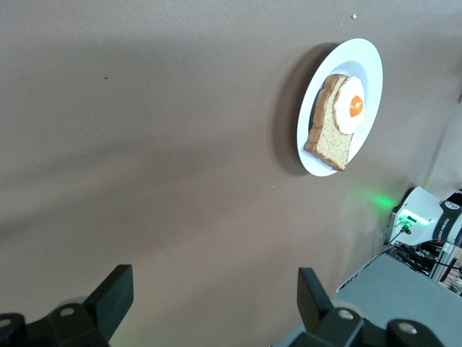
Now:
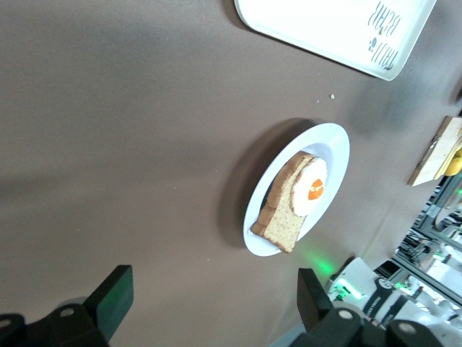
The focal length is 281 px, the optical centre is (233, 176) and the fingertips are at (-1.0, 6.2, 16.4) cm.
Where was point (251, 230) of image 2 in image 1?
[304, 148]
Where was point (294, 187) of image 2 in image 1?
[335, 106]
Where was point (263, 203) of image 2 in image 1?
[310, 125]
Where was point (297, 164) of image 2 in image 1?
[334, 84]
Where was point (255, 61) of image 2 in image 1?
out of view
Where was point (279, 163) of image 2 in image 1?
[316, 85]
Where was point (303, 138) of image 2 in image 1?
[333, 57]
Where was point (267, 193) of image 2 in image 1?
[312, 115]
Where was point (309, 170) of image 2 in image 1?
[346, 89]
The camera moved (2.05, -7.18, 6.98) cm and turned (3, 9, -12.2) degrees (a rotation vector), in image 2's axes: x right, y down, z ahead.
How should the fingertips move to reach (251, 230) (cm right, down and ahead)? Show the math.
Same point in image 1: (304, 148)
Lens distortion: small
Without the rotation = (304, 148) rotated by (-3, -9, 12.2) degrees = (261, 174)
Disparity in y = 174 - 230 = -56 px
Pixels from centre = 174 - 176 = -2 px
Depth = (focal length · move down - pixels from centre · move ahead) / disparity = (281 · (-7.18) - (-2) · 6.98) / (-56) = (-2017.58 - (-13.96)) / (-56) = -2003.62 / (-56) = 35.8 cm
Right of the camera = (x - centre x) · depth / focal length = (251 - 233) · 35.8 / 281 = 2.3 cm
Down from the camera = (y - centre y) · depth / focal length = (230 - 176) · 35.8 / 281 = 6.9 cm
Offset = (right, down, depth) - fingertips = (2.3, 6.9, 35.8) - (-1.0, 6.2, 16.4) = (3.3, 0.7, 19.4) cm
Would the fingertips close on that exact spot? no
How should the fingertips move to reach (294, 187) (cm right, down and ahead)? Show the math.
Same point in image 1: (335, 106)
Lens distortion: small
Without the rotation = (335, 106) rotated by (-3, -9, 12.2) degrees = (297, 141)
Disparity in y = 141 - 187 = -46 px
Pixels from centre = 141 - 176 = -35 px
Depth = (focal length · move down - pixels from centre · move ahead) / disparity = (281 · (-7.18) - (-35) · 6.98) / (-46) = (-2017.58 - (-244.3)) / (-46) = -1773.28 / (-46) = 38.5 cm
Right of the camera = (x - centre x) · depth / focal length = (294 - 233) · 38.5 / 281 = 8.4 cm
Down from the camera = (y - centre y) · depth / focal length = (187 - 176) · 38.5 / 281 = 1.5 cm
Offset = (right, down, depth) - fingertips = (8.4, 1.5, 38.5) - (-1.0, 6.2, 16.4) = (9.4, -4.7, 22.1) cm
Would the fingertips close on that exact spot? no
